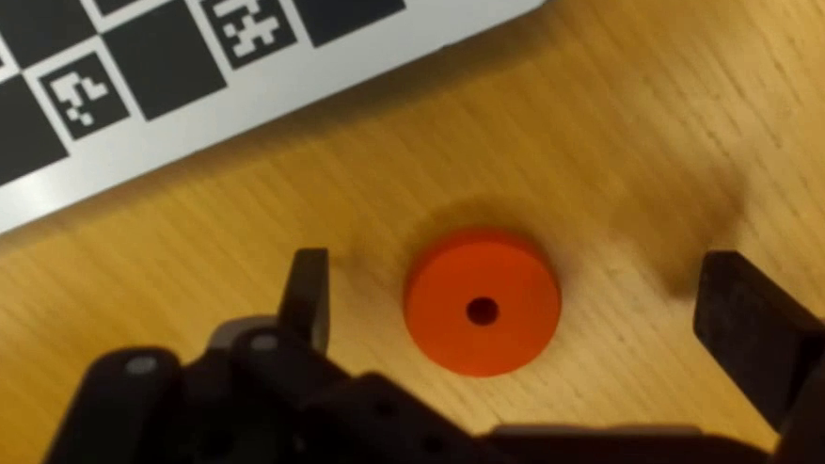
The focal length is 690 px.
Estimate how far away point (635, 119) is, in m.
0.156
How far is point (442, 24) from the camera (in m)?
0.134
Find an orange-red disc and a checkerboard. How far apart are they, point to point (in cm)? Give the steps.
Orange-red disc: pixel (477, 282), depth ≈ 15.9 cm
Checkerboard: pixel (148, 28), depth ≈ 14.0 cm
Gap across the image ≈ 8.8 cm
Depth gap = 15.9 − 14.0 = 1.9 cm
Distance = √(gap across the image² + depth gap²) = √(8.8² + 1.9²) = 9.0 cm
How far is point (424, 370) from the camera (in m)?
0.178
